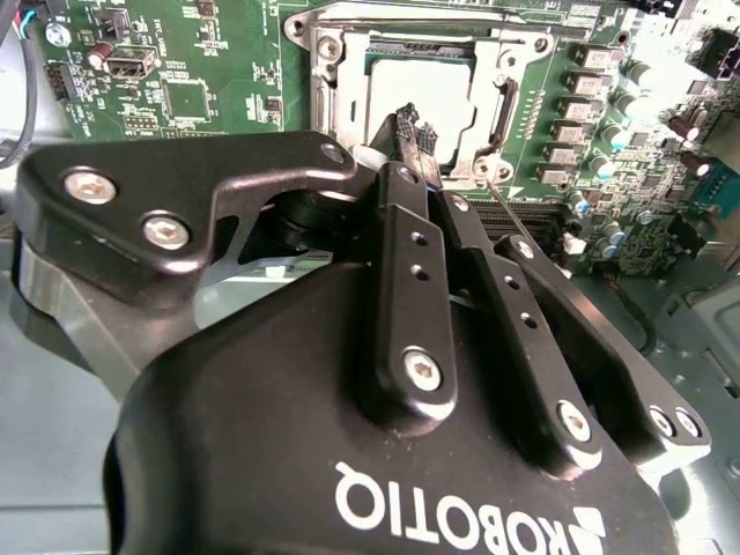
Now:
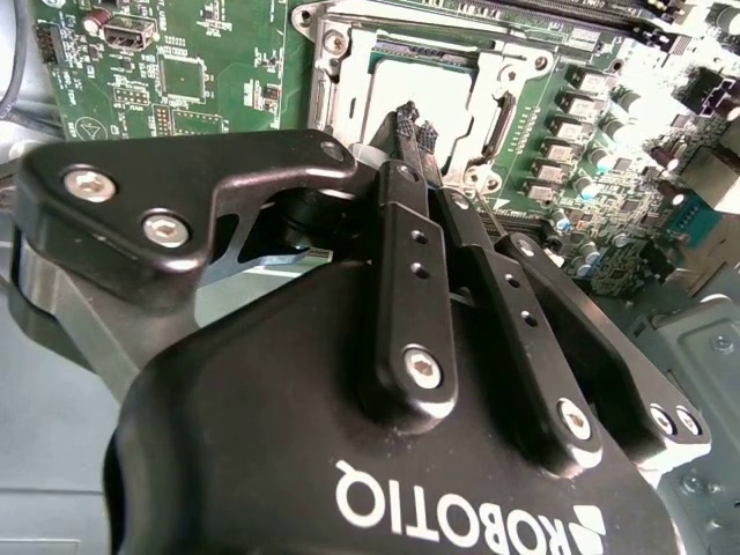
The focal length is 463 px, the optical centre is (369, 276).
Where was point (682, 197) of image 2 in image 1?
[707, 166]
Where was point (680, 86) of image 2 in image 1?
[694, 51]
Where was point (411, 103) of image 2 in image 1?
[410, 105]
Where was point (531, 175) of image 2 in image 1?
[543, 159]
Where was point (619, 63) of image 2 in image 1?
[624, 35]
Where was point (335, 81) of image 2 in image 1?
[334, 86]
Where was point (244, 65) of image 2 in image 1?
[244, 80]
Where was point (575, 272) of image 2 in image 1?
[600, 254]
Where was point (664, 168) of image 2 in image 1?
[684, 138]
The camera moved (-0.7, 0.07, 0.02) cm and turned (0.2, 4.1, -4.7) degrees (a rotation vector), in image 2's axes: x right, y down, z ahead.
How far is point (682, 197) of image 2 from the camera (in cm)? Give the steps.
Match in image 1: (707, 166)
Lens distortion: small
Without the rotation = (707, 166) rotated by (-0.2, -4.1, 4.7) degrees = (666, 198)
Shift in x = 666 − 682 = -16 px
Pixels from centre = 666 − 369 = 297 px
Depth = (focal length × move right − pixels from centre × move ahead) ÷ shift = (463 × (-0.7) − 297 × 0.02) ÷ (-16) = (-324.1 − 5.94) ÷ (-16) = -330.04 ÷ (-16) = 20.6 cm
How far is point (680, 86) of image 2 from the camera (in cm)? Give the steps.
Match in image 1: (694, 51)
Lens distortion: small
Without the rotation = (694, 51) rotated by (-0.2, -4.1, 4.7) degrees = (662, 88)
Shift in x = 662 − 680 = -18 px
Pixels from centre = 662 − 369 = 293 px
Depth = (focal length × move right − pixels from centre × move ahead) ÷ shift = (463 × (-0.7) − 293 × 0.02) ÷ (-18) = (-324.1 − 5.86) ÷ (-18) = -329.96 ÷ (-18) = 18.3 cm
